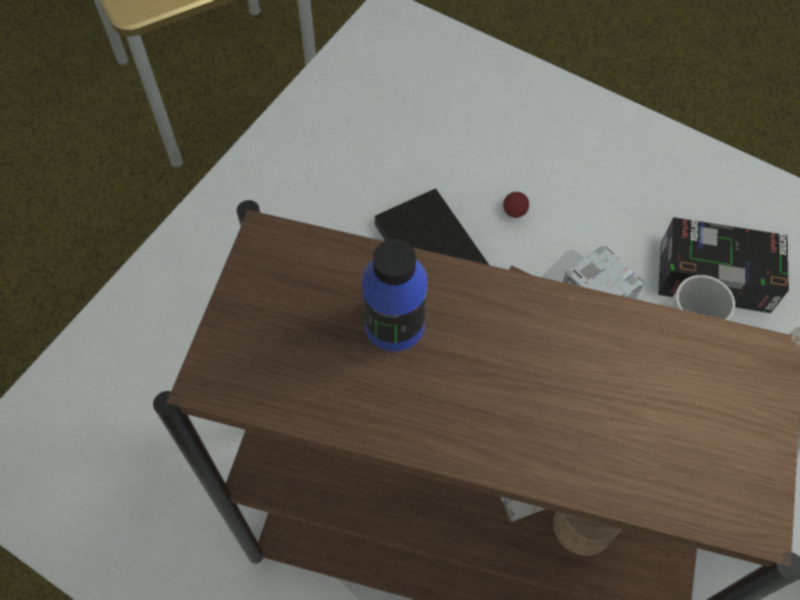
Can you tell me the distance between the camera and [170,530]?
3.692 feet

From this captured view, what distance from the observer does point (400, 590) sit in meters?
1.077

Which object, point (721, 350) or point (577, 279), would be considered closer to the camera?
point (721, 350)

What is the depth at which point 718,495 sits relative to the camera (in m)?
0.641

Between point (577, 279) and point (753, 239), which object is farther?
point (753, 239)

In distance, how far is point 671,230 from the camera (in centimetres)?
127.4

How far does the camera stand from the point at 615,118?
1450 mm

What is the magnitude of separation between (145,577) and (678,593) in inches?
24.89

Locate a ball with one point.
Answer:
[516, 204]

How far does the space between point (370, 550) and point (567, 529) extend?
0.348 metres

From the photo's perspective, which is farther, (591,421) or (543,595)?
(543,595)

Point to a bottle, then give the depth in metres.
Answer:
(394, 296), 0.627 metres

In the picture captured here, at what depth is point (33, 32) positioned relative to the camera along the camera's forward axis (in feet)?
7.887

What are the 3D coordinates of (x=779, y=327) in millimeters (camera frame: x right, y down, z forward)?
(539, 39, 1269)

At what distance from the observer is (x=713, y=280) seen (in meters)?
1.200

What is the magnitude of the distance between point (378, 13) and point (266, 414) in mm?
1069

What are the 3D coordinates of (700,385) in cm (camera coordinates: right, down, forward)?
(22.9, 6.5, 68.2)

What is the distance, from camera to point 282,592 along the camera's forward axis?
1.090 m

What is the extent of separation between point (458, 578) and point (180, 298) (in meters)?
0.553
